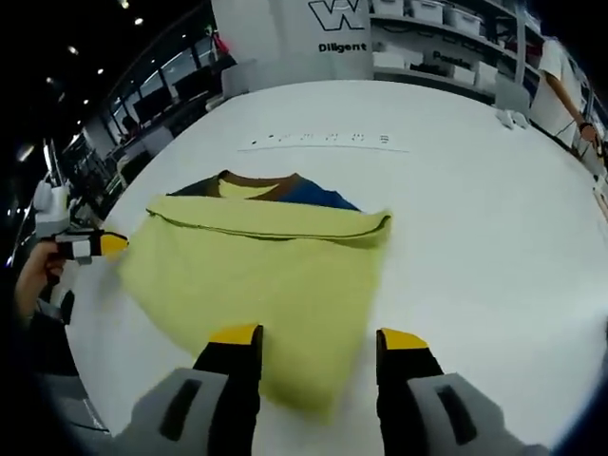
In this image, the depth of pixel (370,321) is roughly 0.13 m.
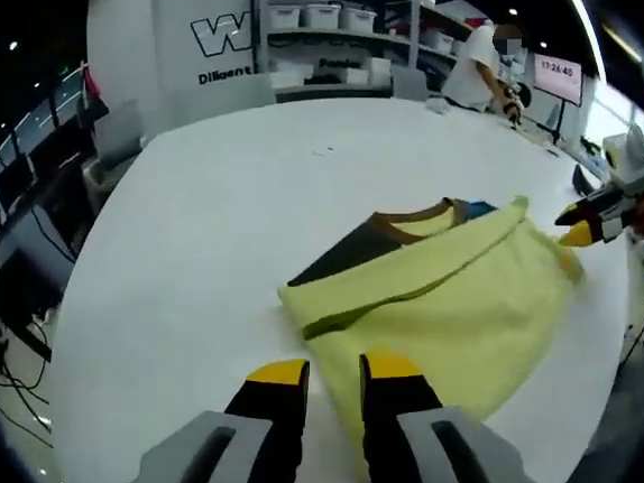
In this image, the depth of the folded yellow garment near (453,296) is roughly 0.18 m.
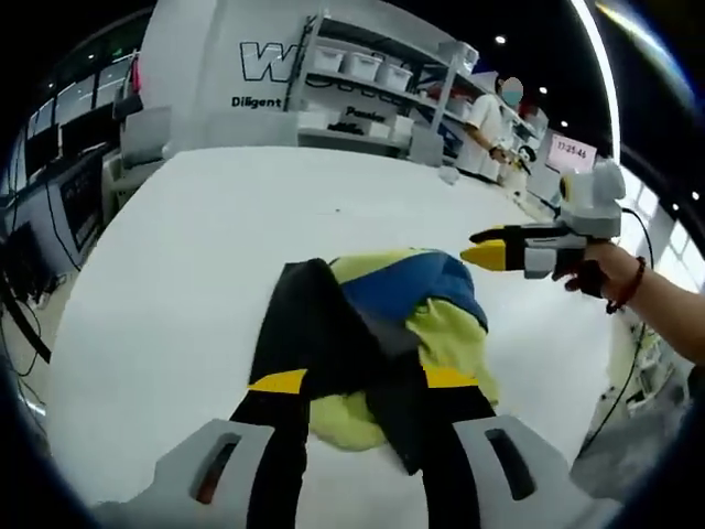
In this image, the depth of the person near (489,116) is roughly 1.15 m.
